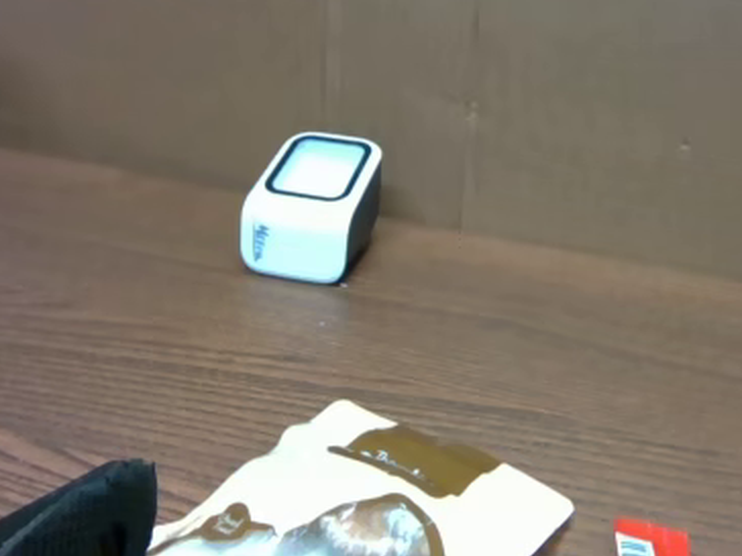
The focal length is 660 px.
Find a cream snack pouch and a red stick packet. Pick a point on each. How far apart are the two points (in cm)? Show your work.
Cream snack pouch: pixel (372, 526), depth ≈ 28.4 cm
Red stick packet: pixel (653, 550), depth ≈ 27.6 cm
Gap across the image ≈ 11.9 cm
Depth gap = 28.4 − 27.6 = 0.8 cm
Distance = √(gap across the image² + depth gap²) = √(11.9² + 0.8²) = 11.9 cm
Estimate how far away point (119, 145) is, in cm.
73.1
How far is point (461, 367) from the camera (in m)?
0.440
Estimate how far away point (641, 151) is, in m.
0.579
